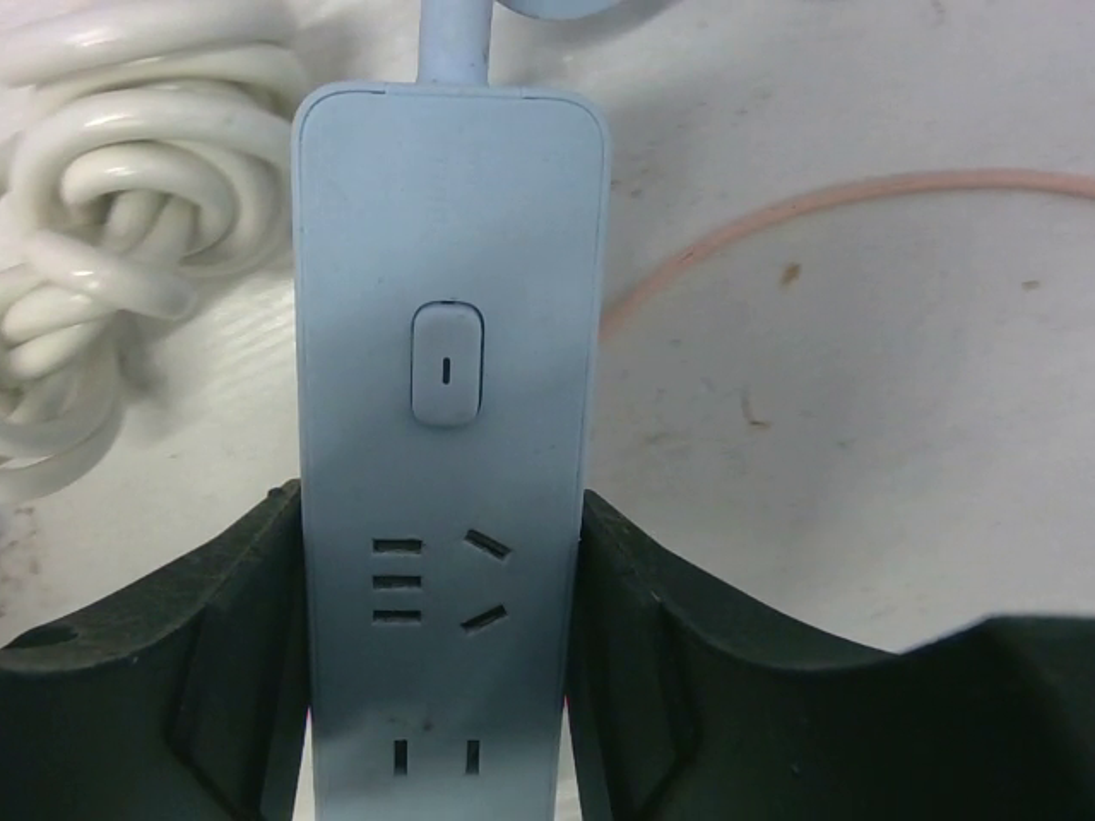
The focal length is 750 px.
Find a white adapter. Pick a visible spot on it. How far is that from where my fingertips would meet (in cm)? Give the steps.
Where the fingertips would meet: pixel (439, 500), depth ≈ 14.9 cm
White adapter: pixel (452, 175), depth ≈ 9.5 cm
Ahead = object depth − fingertip depth = 9.5 − 14.9 = -5.4 cm
Right of the fingertips ≈ 0.3 cm
Down from the fingertips ≈ -4.8 cm
Total distance = √(ahead² + right² + down²) = √((-5.4)² + 0.3² + (-4.8)²) = 7.2 cm
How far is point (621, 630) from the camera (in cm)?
8.9
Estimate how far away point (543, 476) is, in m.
0.108
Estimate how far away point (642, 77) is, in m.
0.139
